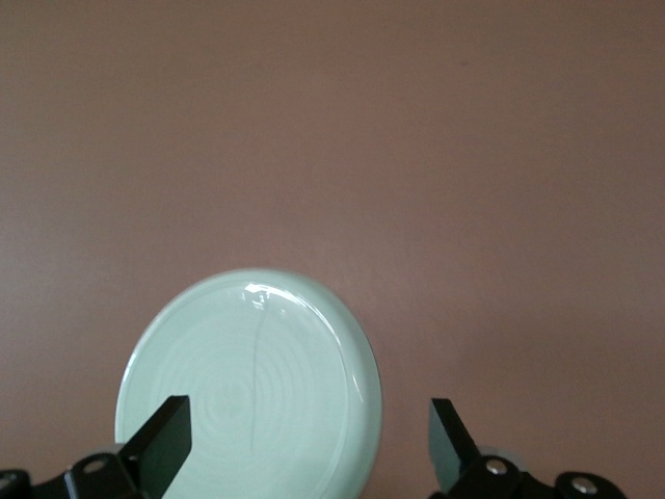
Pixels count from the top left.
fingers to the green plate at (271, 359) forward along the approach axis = 9.3 cm
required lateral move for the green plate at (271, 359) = left
